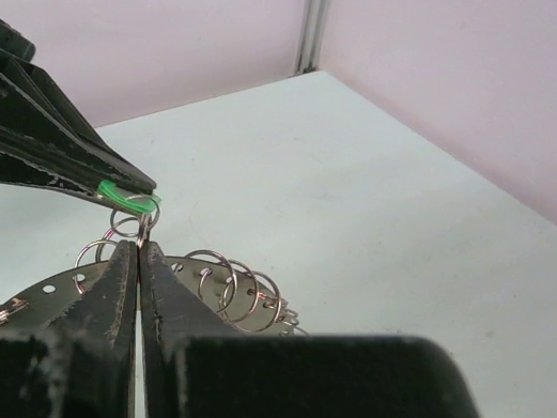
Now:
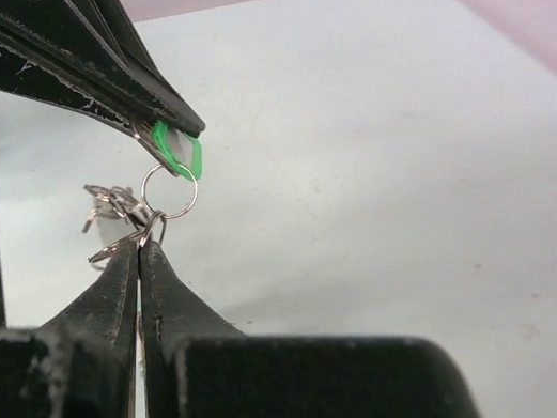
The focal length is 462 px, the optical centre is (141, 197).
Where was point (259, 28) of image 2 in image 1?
[191, 129]
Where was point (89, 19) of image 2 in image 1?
moved
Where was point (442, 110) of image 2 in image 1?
[355, 190]
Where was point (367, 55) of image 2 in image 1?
[286, 146]
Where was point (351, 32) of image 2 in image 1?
[271, 127]
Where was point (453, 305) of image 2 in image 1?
hidden
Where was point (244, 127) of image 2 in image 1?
[182, 221]
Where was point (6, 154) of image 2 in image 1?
out of view
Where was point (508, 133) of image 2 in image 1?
[413, 205]
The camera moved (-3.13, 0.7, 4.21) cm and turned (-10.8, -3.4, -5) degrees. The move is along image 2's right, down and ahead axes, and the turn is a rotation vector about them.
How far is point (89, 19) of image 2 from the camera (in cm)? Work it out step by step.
In image 1: it moved, so can't triangulate
Depth by eye ≈ 15.5 cm
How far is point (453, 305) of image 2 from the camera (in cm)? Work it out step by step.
In image 1: hidden, so can't triangulate
Depth by eye ≈ 39.6 cm
